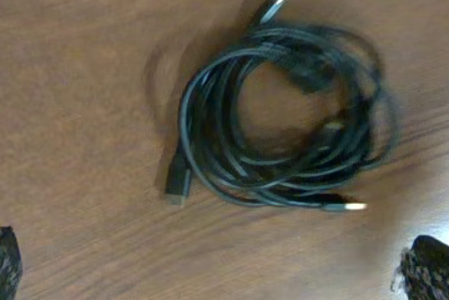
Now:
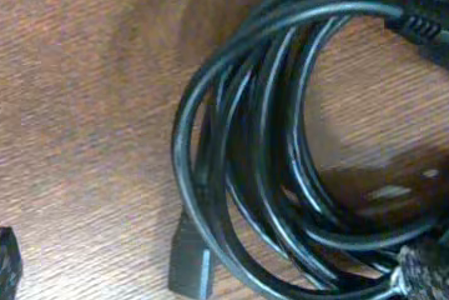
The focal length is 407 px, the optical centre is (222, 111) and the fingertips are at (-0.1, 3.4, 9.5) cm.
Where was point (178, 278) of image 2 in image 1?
[172, 186]
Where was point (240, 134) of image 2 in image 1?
[209, 110]
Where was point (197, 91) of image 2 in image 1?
[191, 88]
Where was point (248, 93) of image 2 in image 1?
[214, 89]
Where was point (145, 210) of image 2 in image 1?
[154, 154]
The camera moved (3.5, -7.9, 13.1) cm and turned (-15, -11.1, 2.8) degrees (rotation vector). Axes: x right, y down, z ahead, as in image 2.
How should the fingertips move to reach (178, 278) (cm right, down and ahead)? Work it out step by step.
Match in image 1: (172, 186)
Lens distortion: small
Corrected for the turn = (172, 186) rotated by (15, 11.1, -2.8) degrees = (253, 79)
Parallax in y = 79 - 278 = -199 px
Pixels from centre = 79 - 111 = -32 px
Depth = (focal length × move down - pixels from centre × move ahead) / parallax = (407 × (-7.9) - (-32) × 13.1) / (-199) = (-3215.3 - (-419.2)) / (-199) = -2796.1 / (-199) = 14.1 cm
Right of the camera = (x - centre x) × depth / focal length = (178 - 222) × 14.1 / 407 = -1.5 cm
Down from the camera = (y - centre y) × depth / focal length = (278 - 111) × 14.1 / 407 = 5.8 cm
From the fingertips = (right, down, depth) - fingertips = (-1.5, 5.8, 14.1) - (-0.1, 3.4, 9.5) = (-1.4, 2.4, 4.6) cm
Would closing now pinch that exact spot? no
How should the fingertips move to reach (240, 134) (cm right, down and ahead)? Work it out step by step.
Match in image 1: (209, 110)
Lens distortion: small
Corrected for the turn = (209, 110) rotated by (15, 11.1, -2.8) degrees = (287, -1)
Parallax in y = -1 - 134 = -135 px
Pixels from centre = -1 - 111 = -112 px
Depth = (focal length × move down - pixels from centre × move ahead) / parallax = (407 × (-7.9) - (-112) × 13.1) / (-135) = (-3215.3 - (-1467.2)) / (-135) = -1748.1 / (-135) = 12.9 cm
Right of the camera = (x - centre x) × depth / focal length = (240 - 222) × 12.9 / 407 = 0.6 cm
Down from the camera = (y - centre y) × depth / focal length = (134 - 111) × 12.9 / 407 = 0.7 cm
From the fingertips = (right, down, depth) - fingertips = (0.6, 0.7, 12.9) - (-0.1, 3.4, 9.5) = (0.7, -2.7, 3.4) cm
Would closing now pinch that exact spot? no
